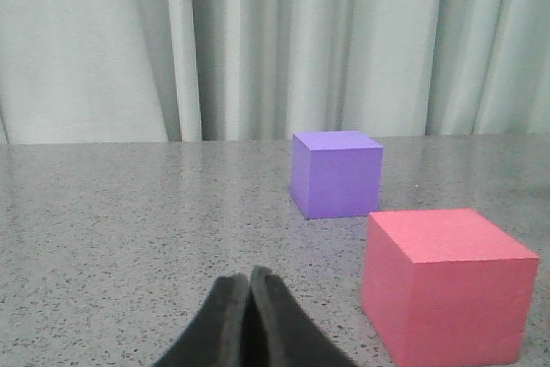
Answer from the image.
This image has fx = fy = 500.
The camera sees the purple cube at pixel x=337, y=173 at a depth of 406 mm.
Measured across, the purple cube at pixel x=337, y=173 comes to 79 mm.
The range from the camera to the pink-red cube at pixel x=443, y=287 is 232 mm.
